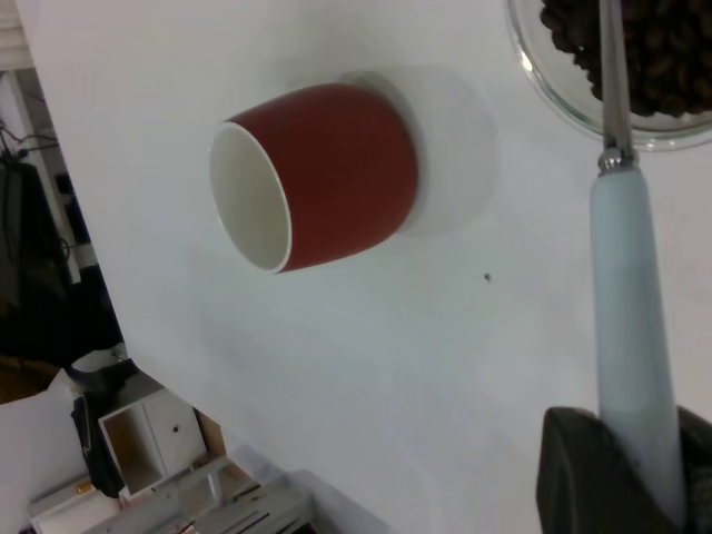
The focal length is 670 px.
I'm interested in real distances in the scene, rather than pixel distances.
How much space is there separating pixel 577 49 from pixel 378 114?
0.16m

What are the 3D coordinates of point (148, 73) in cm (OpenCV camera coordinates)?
(-17.3, -17.2, 58.3)

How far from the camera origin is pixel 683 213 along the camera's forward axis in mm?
265

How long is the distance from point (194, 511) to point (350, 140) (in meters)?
1.56

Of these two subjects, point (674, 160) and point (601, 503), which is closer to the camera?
point (601, 503)

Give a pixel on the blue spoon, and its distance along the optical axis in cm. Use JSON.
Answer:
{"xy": [632, 313], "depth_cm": 11.2}

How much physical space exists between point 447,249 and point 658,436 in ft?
0.88

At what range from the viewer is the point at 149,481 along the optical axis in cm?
326.1

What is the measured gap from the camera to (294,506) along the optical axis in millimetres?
1380

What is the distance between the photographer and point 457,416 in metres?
0.42

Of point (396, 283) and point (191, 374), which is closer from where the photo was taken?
point (396, 283)

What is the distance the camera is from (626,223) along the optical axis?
11.6cm

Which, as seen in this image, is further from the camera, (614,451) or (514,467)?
(514,467)

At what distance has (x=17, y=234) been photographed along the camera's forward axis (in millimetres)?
1313

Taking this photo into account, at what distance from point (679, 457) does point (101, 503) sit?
371.0cm

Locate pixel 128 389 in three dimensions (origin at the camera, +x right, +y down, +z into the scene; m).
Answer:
(-1.045, 0.544, 3.199)

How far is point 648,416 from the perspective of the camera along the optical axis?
108mm

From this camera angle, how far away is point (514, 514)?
413 millimetres
